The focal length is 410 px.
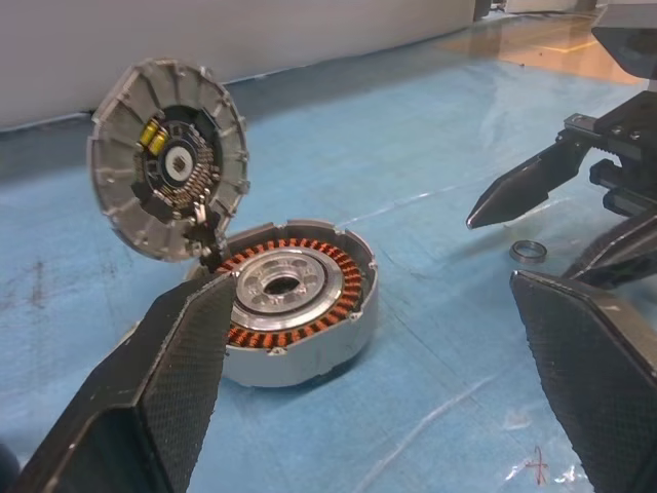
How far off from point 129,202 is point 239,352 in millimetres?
74

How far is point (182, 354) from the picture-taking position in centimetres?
7.2

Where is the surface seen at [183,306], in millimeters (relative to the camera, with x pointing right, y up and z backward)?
(-28, -11, -78)

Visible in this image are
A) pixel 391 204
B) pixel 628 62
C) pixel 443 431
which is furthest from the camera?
pixel 391 204

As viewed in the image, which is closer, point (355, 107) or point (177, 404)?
point (177, 404)

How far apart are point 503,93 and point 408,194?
26.2cm

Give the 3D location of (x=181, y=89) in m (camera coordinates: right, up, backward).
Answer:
(-0.062, 0.068, -0.171)

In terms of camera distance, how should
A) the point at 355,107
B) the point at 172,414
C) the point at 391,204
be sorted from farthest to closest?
1. the point at 355,107
2. the point at 391,204
3. the point at 172,414

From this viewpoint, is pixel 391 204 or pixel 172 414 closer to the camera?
pixel 172 414

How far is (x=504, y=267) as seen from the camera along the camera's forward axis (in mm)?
222

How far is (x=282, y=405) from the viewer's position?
0.168 meters

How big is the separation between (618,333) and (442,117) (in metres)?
0.396

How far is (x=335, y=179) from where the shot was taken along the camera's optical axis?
0.335m

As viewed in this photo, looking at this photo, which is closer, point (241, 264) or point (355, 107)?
point (241, 264)

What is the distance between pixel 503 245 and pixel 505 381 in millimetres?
97

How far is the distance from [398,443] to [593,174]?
175 mm

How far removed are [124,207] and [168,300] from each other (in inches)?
3.71

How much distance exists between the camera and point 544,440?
0.144m

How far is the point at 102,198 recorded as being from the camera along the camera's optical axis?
0.483ft

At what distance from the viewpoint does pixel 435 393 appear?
0.164 m

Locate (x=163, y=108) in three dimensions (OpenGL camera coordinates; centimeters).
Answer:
(-6.8, 5.9, -16.7)

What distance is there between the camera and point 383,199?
299 millimetres

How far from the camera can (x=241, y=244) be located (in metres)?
0.213
